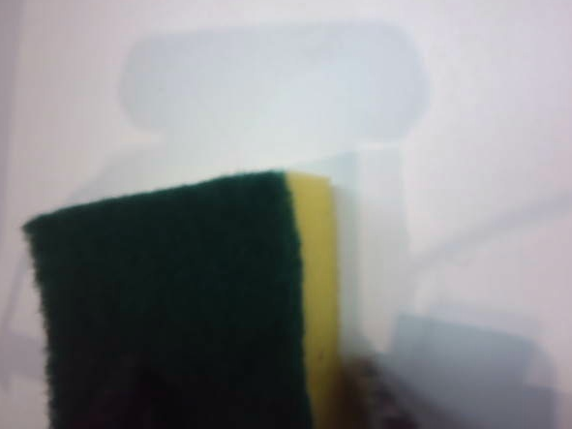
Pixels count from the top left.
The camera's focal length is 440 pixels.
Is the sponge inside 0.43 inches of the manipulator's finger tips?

No.

